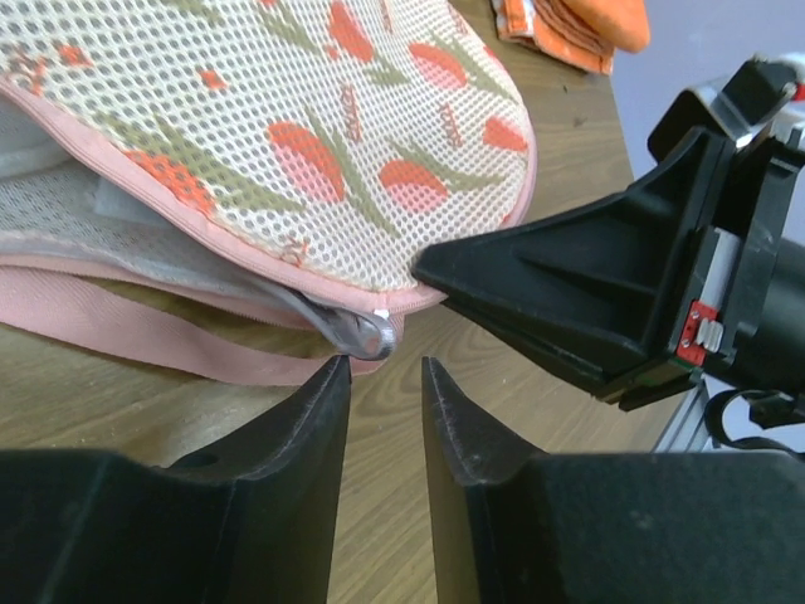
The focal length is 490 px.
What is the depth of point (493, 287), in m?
0.169
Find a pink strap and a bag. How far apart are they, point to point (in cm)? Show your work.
Pink strap: pixel (54, 305), depth ≈ 14.4 cm
Bag: pixel (249, 157), depth ≈ 13.1 cm
Gap across the image ≈ 7.3 cm
Depth gap = 14.4 - 13.1 = 1.3 cm
Total distance = √(gap across the image² + depth gap²) = √(7.3² + 1.3²) = 7.4 cm
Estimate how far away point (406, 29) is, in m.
0.195
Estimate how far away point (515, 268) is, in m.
0.172
